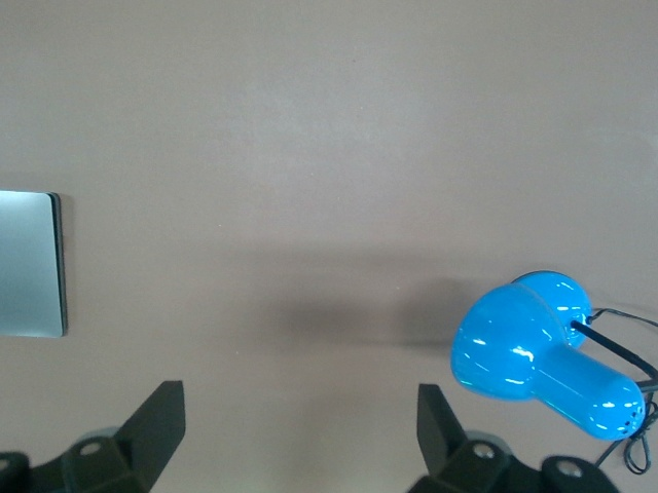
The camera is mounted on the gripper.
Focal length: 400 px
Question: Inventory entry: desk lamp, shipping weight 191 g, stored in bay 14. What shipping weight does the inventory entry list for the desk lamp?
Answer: The entry lists a shipping weight of 191 g.

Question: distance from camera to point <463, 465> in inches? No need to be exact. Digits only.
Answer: 4

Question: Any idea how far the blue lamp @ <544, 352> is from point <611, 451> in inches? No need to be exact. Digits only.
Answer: 18

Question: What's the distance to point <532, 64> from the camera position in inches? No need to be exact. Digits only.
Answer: 21

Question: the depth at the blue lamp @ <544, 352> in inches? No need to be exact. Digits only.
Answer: 13

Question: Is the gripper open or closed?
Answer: It's open.

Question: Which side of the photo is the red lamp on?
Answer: The lamp is blue, and it's on the right.

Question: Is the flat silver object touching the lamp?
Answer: No, they are apart.

